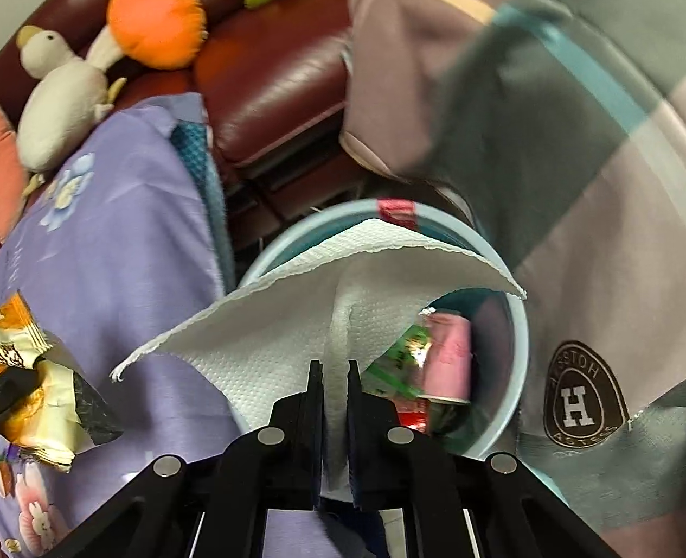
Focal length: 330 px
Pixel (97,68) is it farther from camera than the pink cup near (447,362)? Yes
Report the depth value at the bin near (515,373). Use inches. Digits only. 7.7
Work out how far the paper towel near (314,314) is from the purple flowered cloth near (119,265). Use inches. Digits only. 9.1
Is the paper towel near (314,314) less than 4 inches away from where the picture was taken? No
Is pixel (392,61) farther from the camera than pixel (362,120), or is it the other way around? pixel (362,120)
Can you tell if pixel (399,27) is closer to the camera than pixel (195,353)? No
